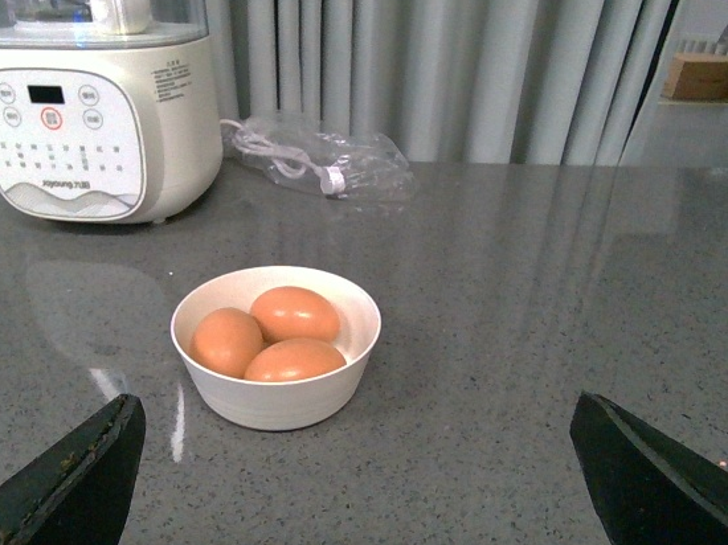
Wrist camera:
### Guess how far the round white bowl near 253,404 is from the lens.
The camera is 26.9 centimeters from the round white bowl near 253,404.

### I need to center on the round white bowl near 253,404. Shift left or right?
Left!

